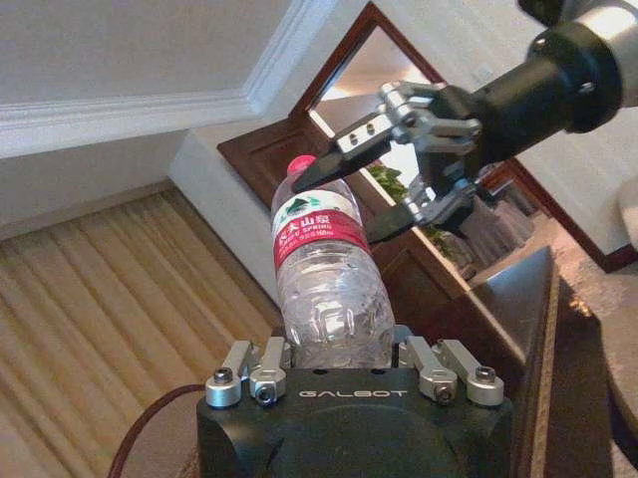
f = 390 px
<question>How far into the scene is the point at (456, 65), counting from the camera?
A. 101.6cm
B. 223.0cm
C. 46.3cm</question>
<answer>B</answer>
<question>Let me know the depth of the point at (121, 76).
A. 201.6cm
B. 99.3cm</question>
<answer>A</answer>
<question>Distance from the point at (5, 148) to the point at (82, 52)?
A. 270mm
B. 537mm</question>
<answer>B</answer>
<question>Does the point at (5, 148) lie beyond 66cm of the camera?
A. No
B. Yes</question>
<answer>B</answer>
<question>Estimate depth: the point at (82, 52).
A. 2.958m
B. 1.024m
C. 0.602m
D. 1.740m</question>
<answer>D</answer>
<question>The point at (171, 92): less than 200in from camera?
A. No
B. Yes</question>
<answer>B</answer>
